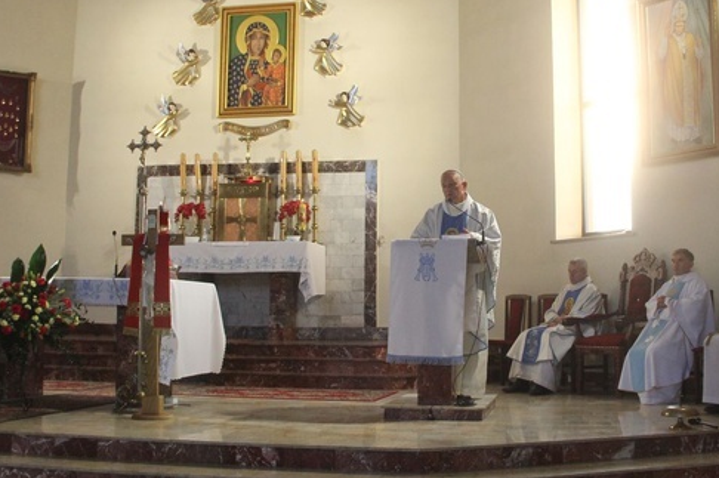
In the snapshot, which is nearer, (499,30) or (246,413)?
(246,413)

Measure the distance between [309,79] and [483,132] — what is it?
2.49 meters

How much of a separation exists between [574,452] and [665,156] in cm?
438

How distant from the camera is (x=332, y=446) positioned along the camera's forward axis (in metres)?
5.21

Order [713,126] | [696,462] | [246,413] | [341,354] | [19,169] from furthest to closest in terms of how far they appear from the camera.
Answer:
[19,169], [341,354], [713,126], [246,413], [696,462]

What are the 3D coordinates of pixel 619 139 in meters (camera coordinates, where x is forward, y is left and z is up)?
(9.97, -2.91, 1.11)

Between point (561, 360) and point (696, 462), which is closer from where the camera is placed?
point (696, 462)

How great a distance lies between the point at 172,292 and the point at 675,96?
513 cm

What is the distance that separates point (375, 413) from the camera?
679 centimetres

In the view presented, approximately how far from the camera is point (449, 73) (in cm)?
1143

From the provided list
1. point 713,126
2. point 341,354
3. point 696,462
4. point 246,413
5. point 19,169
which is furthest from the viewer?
point 19,169

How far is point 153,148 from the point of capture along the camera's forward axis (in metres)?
11.9

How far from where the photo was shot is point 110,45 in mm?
12638

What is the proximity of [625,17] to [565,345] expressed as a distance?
12.0 feet

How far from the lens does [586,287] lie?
8.82 meters

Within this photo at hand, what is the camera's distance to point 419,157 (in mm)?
11419

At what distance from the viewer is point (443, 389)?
6.48 m

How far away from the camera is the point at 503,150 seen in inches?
423

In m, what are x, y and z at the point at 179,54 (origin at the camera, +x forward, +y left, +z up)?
(12.25, 2.38, 2.46)

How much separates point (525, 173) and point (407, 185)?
1.66 meters

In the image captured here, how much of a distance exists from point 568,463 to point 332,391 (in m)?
3.95

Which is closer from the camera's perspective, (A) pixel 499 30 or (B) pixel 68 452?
(B) pixel 68 452

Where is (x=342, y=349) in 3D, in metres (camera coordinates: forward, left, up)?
(9.76, 0.18, -1.18)
